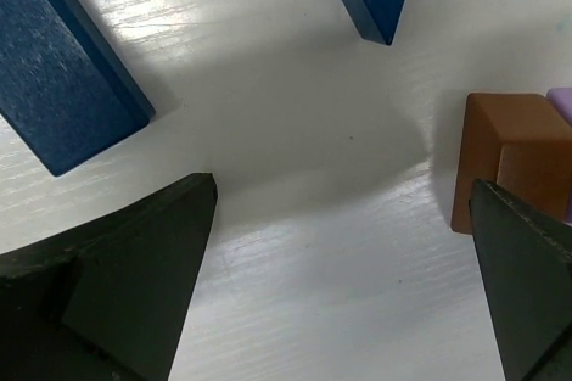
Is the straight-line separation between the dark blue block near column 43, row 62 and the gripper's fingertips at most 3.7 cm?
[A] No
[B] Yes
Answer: A
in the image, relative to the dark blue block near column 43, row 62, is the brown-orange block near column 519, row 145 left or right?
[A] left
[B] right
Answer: B
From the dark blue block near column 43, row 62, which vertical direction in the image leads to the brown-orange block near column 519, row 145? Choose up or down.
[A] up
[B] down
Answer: B
